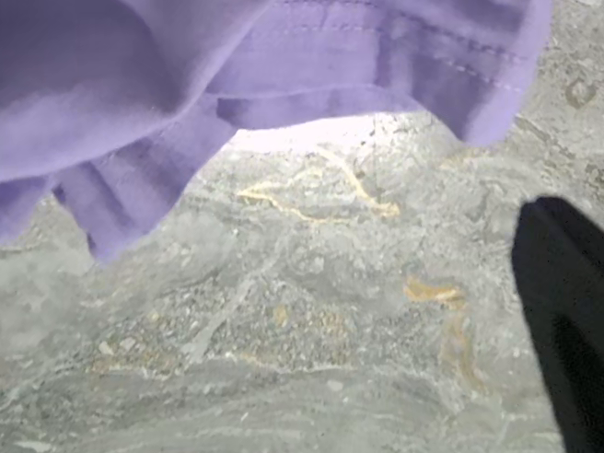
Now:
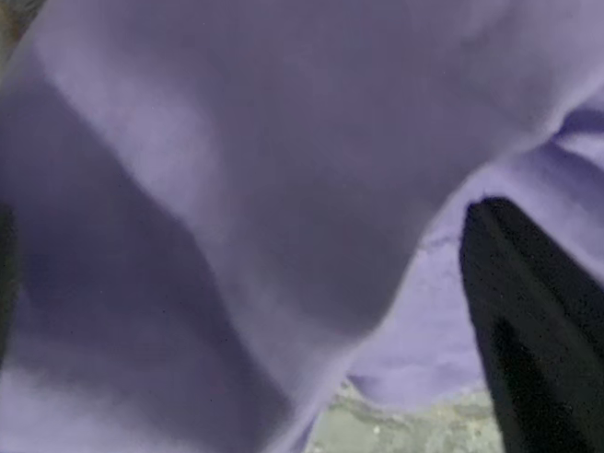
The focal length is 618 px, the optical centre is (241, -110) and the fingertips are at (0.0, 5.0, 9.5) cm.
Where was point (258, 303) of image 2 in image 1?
[170, 5]
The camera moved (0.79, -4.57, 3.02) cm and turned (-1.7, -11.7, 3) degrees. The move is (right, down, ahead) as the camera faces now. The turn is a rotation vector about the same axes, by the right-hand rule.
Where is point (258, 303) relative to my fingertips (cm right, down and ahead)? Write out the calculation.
Match in image 1: (170, 5)
Lens distortion: small
With the camera's turn undone = (170, 5) rotated by (1.7, 11.7, -3) degrees = (302, -14)
Shift in y = -14 - 303 = -317 px
Pixels from centre = -14 - (-110) = 96 px
Depth = (focal length × move down - pixels from centre × move ahead) / shift = (618 × (-4.57) - 96 × 3.02) / (-317) = (-2824.26 - 289.92) / (-317) = -3114.18 / (-317) = 9.8 cm
Right of the camera ≈ 0.3 cm
Down from the camera ≈ 6.2 cm
From the fingertips = (right, down, depth) - fingertips = (0.3, 6.2, 9.8) - (0.0, 5.0, 9.5) = (0.3, 1.2, 0.3) cm
If I closed now, would that point be between the fingertips? maybe
